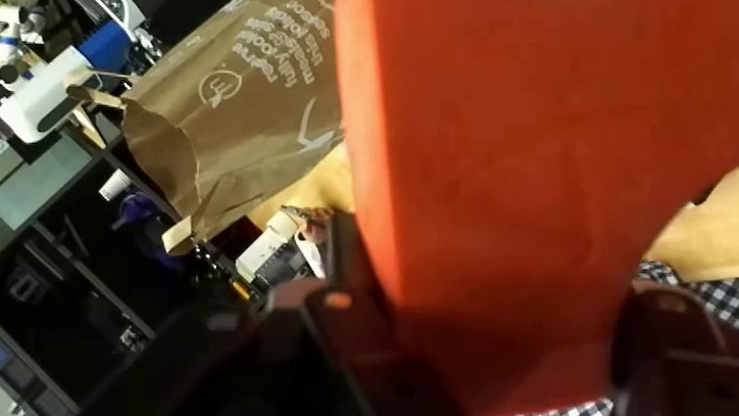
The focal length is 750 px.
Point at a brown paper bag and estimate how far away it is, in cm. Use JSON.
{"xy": [230, 108], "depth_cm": 79.6}
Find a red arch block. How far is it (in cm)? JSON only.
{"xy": [571, 83], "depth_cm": 11.5}
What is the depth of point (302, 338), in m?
0.12
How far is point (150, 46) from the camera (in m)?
3.53
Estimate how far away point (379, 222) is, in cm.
12.2
